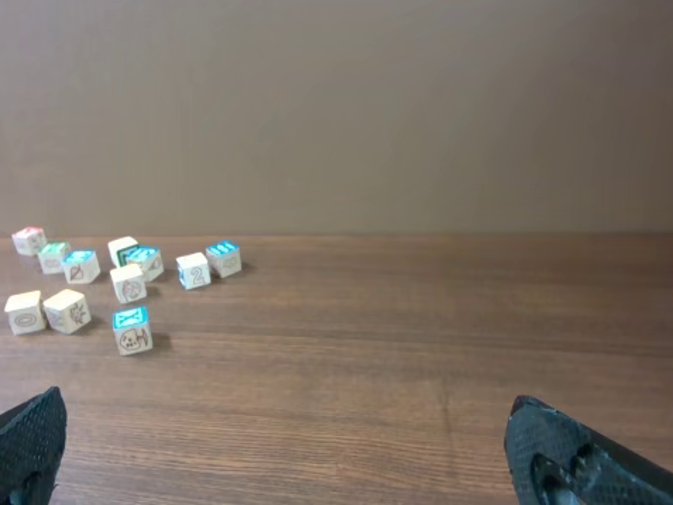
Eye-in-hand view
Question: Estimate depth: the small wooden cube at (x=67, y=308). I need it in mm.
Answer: 447 millimetres

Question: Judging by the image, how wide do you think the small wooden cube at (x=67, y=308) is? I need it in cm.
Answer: 4.1 centimetres

